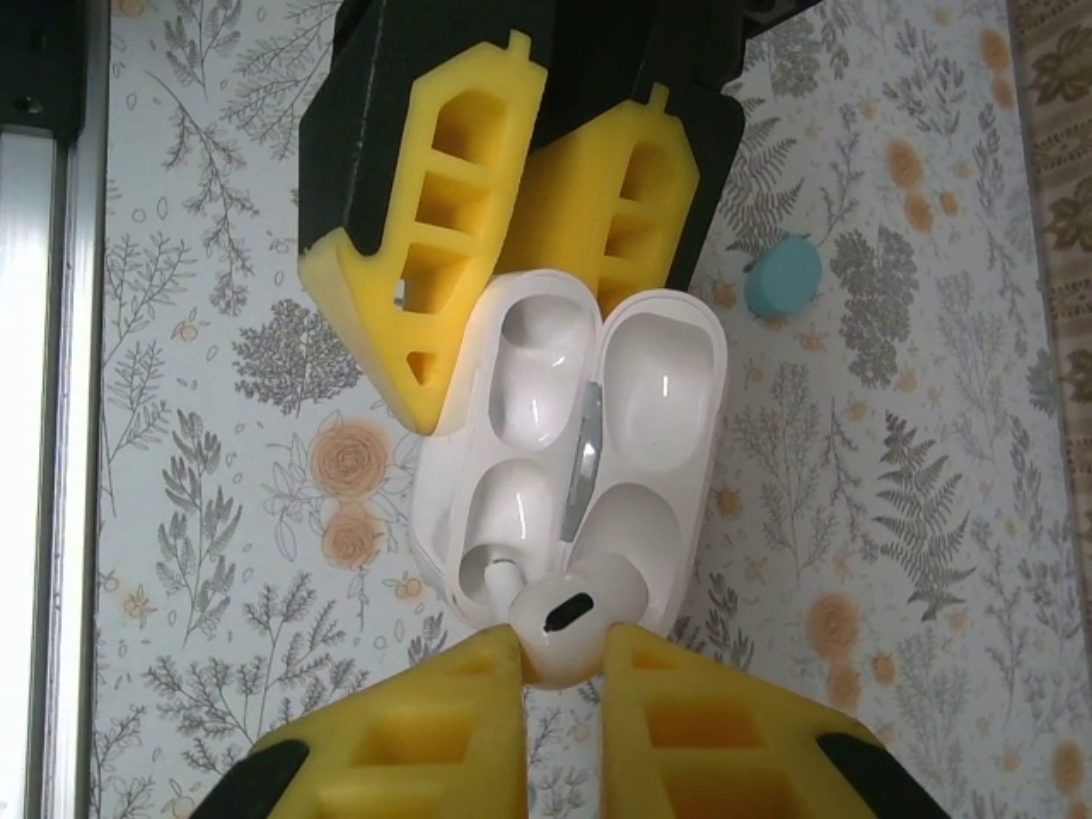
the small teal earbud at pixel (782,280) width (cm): 6.1
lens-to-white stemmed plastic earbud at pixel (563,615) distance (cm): 8.7
